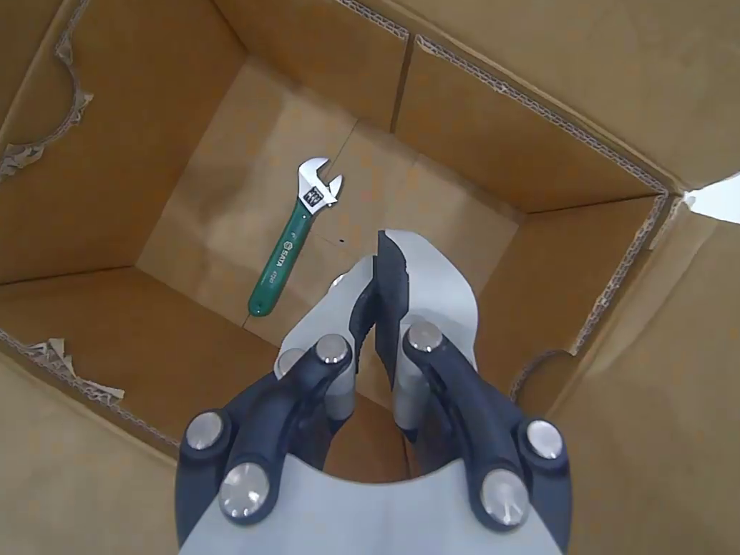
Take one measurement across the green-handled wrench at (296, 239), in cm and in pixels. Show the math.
True span ≈ 15.0 cm
Opposite edges: (269, 313), (327, 158)
Apparent span = sqrt((327 - 269)^2 + (313 - 158)^2) = 165 px
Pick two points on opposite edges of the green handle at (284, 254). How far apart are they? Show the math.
True span ≈ 10.7 cm
Opposite edges: (255, 316), (306, 209)
Apparent span = sqrt((306 - 255)^2 + (316 - 209)^2) = 119 px
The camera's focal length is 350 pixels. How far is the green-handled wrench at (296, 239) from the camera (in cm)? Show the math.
Distance = focal length * true span / apparent span = 350 * 15.0 / 165 = 31.8 cm
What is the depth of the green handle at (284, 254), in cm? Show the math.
Distance = focal length * true span / apparent span = 350 * 10.7 / 119 = 31.5 cm
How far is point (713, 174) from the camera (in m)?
0.137
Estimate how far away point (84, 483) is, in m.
0.147
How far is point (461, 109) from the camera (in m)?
0.199
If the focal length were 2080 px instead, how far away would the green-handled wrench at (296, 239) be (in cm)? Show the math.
Distance = focal length * true span / apparent span = 2080 * 15.0 / 165 = 189.1 cm
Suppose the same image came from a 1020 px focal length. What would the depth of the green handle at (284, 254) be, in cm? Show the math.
Distance = focal length * true span / apparent span = 1020 * 10.7 / 119 = 91.7 cm
